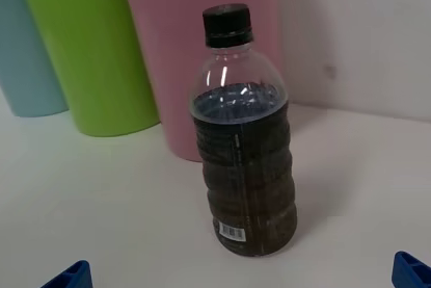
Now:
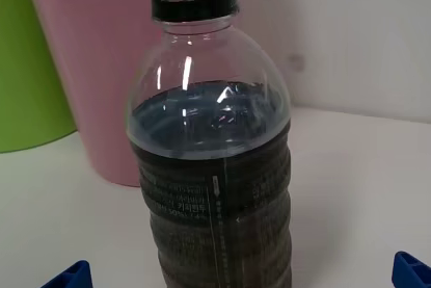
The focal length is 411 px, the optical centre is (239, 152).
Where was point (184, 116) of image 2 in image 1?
[221, 101]
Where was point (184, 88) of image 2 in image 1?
[222, 85]
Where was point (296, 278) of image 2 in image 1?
[302, 222]
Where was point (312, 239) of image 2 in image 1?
[319, 199]
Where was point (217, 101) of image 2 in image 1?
[240, 93]
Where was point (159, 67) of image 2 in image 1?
[208, 73]
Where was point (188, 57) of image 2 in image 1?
[225, 67]
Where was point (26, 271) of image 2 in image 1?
[123, 209]
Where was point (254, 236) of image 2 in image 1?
[262, 176]
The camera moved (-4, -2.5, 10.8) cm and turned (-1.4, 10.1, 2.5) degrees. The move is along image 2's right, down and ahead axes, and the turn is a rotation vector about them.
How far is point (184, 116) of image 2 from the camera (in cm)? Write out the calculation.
Same point in image 1: (221, 101)
Lens distortion: small
With the camera's turn undone = (221, 101) rotated by (1.4, -10.1, -2.5) degrees = (144, 92)
Parallax in x = 144 - 184 = -40 px
Pixels from centre = 144 - 239 = -95 px
Depth = (focal length * move right - pixels from centre * move ahead) / parallax = (411 * (-4) - (-95) * 10.8) / (-40) = (-1644 - (-1026)) / (-40) = -618 / (-40) = 15.4 cm
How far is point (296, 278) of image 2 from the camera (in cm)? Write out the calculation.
Same point in image 1: (302, 222)
Lens distortion: small
With the camera's turn undone = (302, 222) rotated by (1.4, -10.1, -2.5) degrees = (232, 210)
Parallax in y = 210 - 278 = -68 px
Pixels from centre = 210 - 152 = 58 px
Depth = (focal length * move down - pixels from centre * move ahead) / parallax = (411 * (-2.5) - 58 * 10.8) / (-68) = (-1027.5 - 626.4) / (-68) = -1653.9 / (-68) = 24.3 cm
